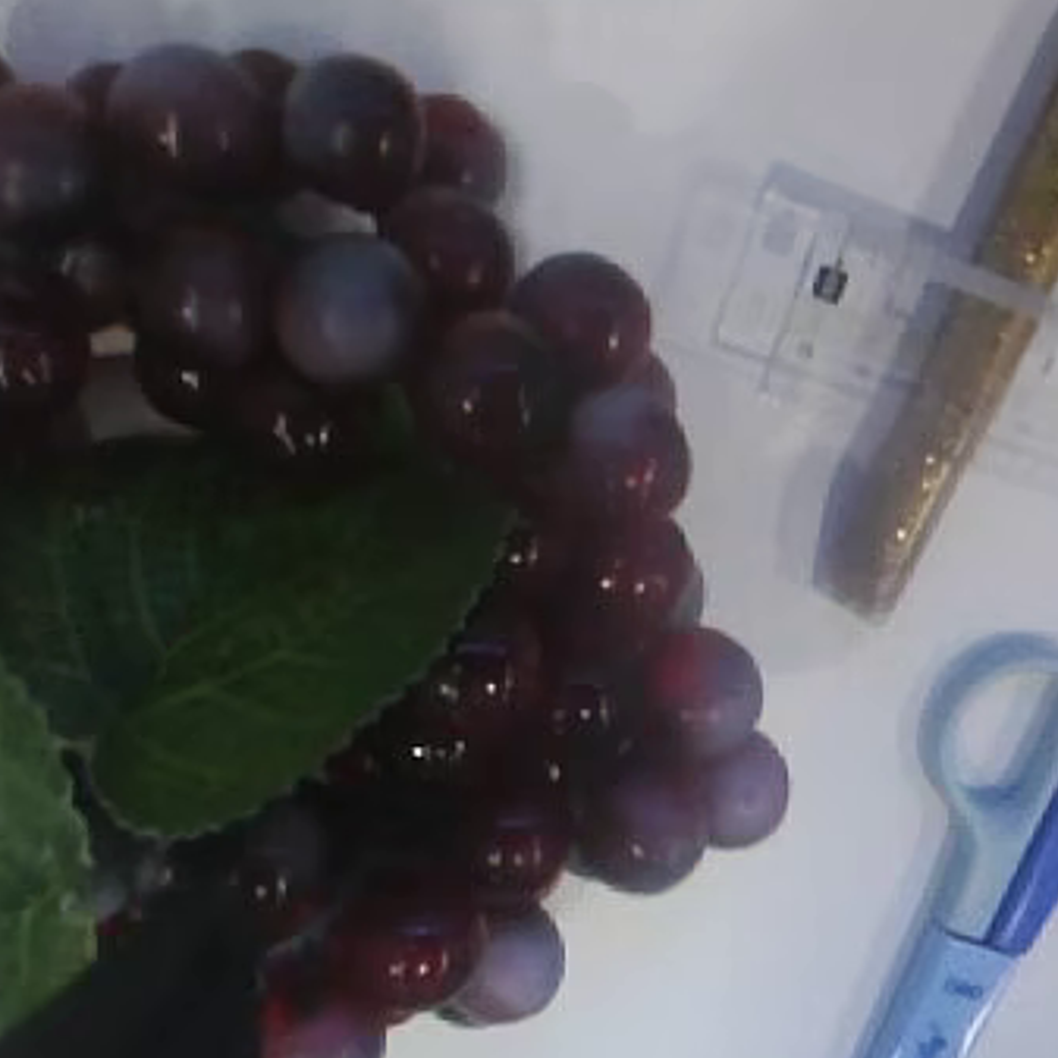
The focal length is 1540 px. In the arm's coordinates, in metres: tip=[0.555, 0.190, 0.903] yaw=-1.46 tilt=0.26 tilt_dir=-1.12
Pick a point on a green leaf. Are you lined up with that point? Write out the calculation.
Green leaf: at (375, 569)
Where the gripper would land: (517, 674)
Gap right in the picture ≈ -0.017 m
Gap up in the picture ≈ 0.014 m
Picture right, in the arm's axes = (cos(yaw), sin(yaw)) = (cos(-1.46), sin(-1.46)) = (0.111, -0.994)
Picture up, in the arm's axes = (-sin(yaw), cos(yaw)) = (0.994, 0.111)
Move = gap right × picture right + gap up × picture up = -0.017 × (0.111, -0.994) + 0.014 × (0.994, 0.111) = (0.012, 0.018) m
Target = tip + move = (0.555, 0.190) + (0.012, 0.018) = (0.567, 0.208) m
Distance to move = √(0.012² + 0.018²) = 0.022 m
Lined up (within 0.02 m)? 0.022 ≥ 0.02, so no
